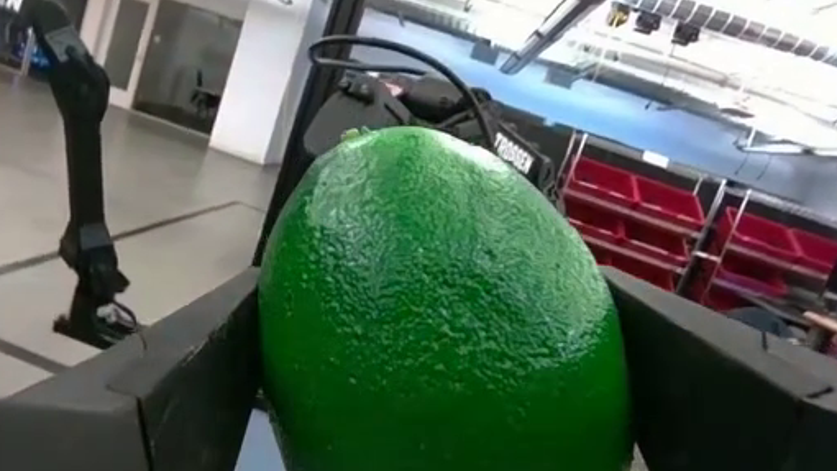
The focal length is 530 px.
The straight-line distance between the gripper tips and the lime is 3 centimetres.
